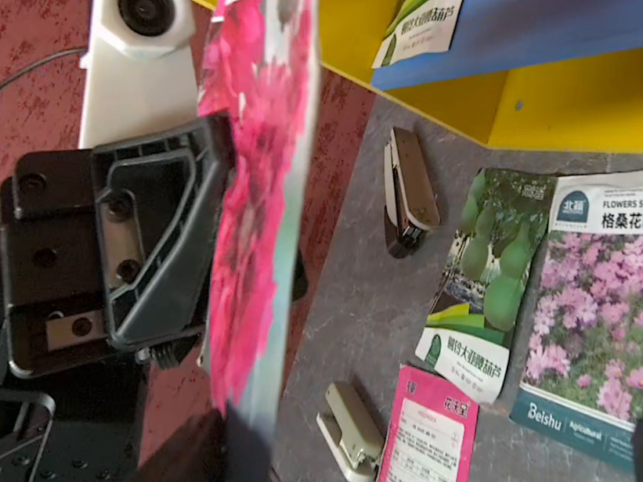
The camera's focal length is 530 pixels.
**Distance from the spot at (74, 304) to the spot at (414, 343), in mm?**
around 369 millimeters

**What's the camera's distance to the spot at (84, 313), in mm?**
around 206 millimeters

**From where this photo was taken, how far away is the spot at (556, 88), in mm?**
around 401 millimeters

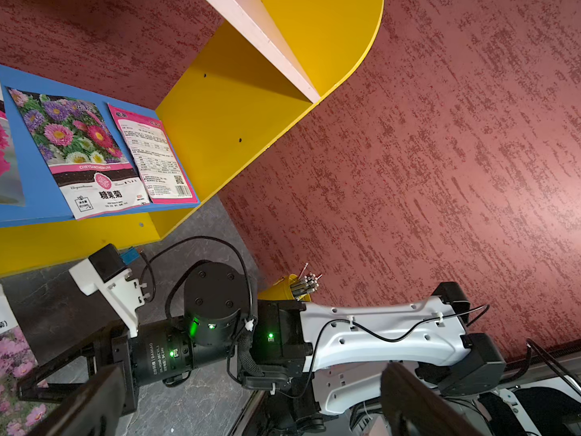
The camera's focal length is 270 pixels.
**Distance from the spot at (199, 139) to the spot at (106, 376), in mm?**
around 448 millimeters

**What's the camera's distance to the spot at (58, 225), in mm?**
around 372 millimeters

**From where this photo was taken, how far away is the spot at (554, 381), in mm?**
around 673 millimeters

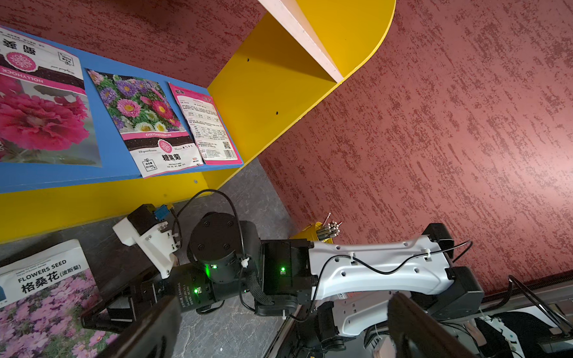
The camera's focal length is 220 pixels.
**Distance from the spot at (442, 283) to the spot at (140, 52), in mm?**
around 757 millimeters

**What's the camera's distance to the spot at (221, 141), in mm?**
around 467 millimeters

**From where this photo was taken, how far away is the spot at (140, 52), in mm?**
around 549 millimeters

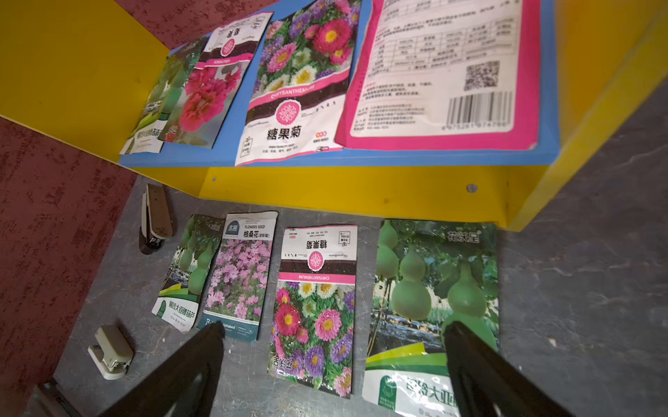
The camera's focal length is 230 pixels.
**Distance from the spot at (347, 151) to the spot at (284, 203), in mm?**
around 212 millimeters

**What's the camera's distance to the spot at (452, 81), in mm?**
around 143 millimeters

**From where this photo was taken, how far away is the spot at (245, 189), in mm?**
around 406 millimeters

